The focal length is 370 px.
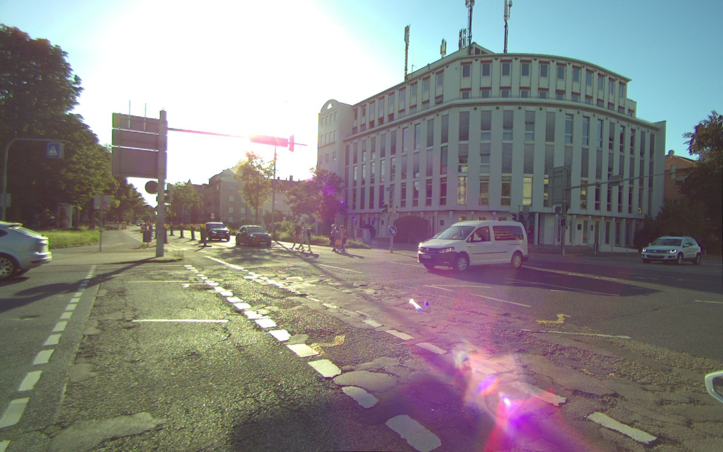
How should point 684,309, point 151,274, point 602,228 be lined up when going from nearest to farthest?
1. point 684,309
2. point 151,274
3. point 602,228

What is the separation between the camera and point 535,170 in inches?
1657

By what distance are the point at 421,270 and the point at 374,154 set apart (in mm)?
44880

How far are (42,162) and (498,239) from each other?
114ft

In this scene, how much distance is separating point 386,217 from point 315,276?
1709 inches

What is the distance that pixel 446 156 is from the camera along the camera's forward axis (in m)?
43.8

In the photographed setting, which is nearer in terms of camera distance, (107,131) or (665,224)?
(107,131)

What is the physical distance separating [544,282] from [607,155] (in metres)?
44.7

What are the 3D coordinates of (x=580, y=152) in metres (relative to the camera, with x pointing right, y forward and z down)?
(25.12, 43.19, -8.49)

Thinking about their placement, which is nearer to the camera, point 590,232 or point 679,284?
point 679,284

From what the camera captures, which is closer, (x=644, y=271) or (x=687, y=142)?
(x=644, y=271)

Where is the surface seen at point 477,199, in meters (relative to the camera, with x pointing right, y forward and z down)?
(13.03, 42.73, -3.30)

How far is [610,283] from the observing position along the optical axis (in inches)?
395

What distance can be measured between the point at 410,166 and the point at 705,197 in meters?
35.1

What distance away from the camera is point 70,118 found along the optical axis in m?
32.1

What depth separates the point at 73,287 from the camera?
7.76m

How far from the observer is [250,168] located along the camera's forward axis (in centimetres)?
4251

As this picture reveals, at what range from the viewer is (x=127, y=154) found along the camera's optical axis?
53.9ft

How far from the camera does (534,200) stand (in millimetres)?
42089

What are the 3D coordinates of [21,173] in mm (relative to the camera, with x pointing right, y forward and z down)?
(-26741, 28944, -4146)

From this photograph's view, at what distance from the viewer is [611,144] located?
45829 mm

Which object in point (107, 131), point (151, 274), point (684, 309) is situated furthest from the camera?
point (107, 131)

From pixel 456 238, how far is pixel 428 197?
35285 mm
